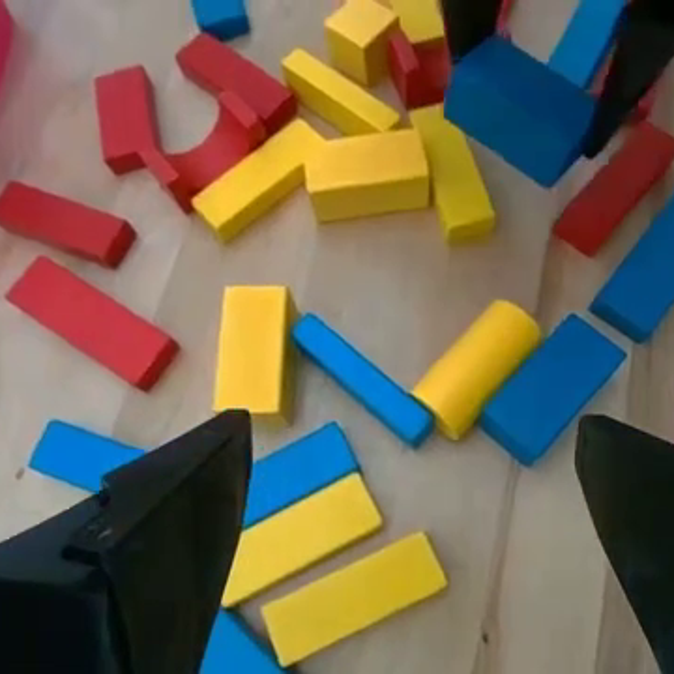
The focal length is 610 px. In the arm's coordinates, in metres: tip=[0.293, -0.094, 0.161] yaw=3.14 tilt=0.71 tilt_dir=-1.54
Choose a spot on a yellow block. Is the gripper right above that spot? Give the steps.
Yellow block: pixel (394, 579)
Spot straight below the gripper: (395, 521)
Gap right in the picture ≈ -0.001 m
Gap up in the picture ≈ -0.024 m
Picture right, in the arm's axes = (cos(yaw), sin(yaw)) = (cos(3.14), sin(3.14)) = (-1.000, 0.002)
Picture up, in the arm's axes = (-sin(yaw), cos(yaw)) = (-0.002, -1.000)
Move = gap right × picture right + gap up × picture up = -0.001 × (-1.000, 0.002) + (-0.024) × (-0.002, -1.000) = (0.001, 0.024) m
Goal = tip + move = (0.293, -0.094) + (0.001, 0.024) = (0.294, -0.070) m
Distance to move = √(0.001² + 0.024²) = 0.024 m
Lined up (within 0.02 m)? 0.024 ≥ 0.02, so no
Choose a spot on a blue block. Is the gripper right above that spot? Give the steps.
Blue block: pixel (646, 283)
Spot straight below the gripper: (395, 521)
Gap right in the picture ≈ 0.120 m
Gap up in the picture ≈ 0.105 m
Picture right, in the arm's axes = (cos(yaw), sin(yaw)) = (cos(3.14), sin(3.14)) = (-1.000, 0.002)
Picture up, in the arm's axes = (-sin(yaw), cos(yaw)) = (-0.002, -1.000)
Move = gap right × picture right + gap up × picture up = 0.120 × (-1.000, 0.002) + 0.105 × (-0.002, -1.000) = (-0.120, -0.105) m
Goal = tip + move = (0.293, -0.094) + (-0.120, -0.105) = (0.173, -0.199) m
Distance to move = √((-0.120)² + (-0.105)²) = 0.159 m
Lined up (within 0.02 m)? 0.159 ≥ 0.02, so no
